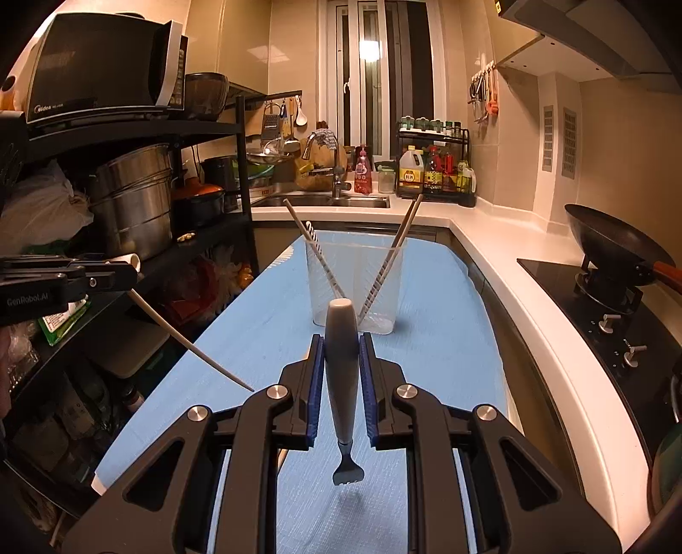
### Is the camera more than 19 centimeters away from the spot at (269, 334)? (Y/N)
Y

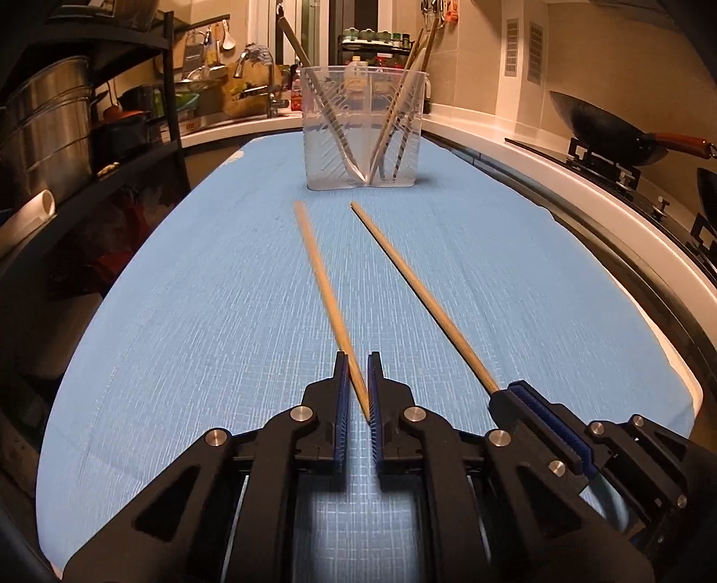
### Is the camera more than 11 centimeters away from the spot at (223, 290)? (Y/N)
Y

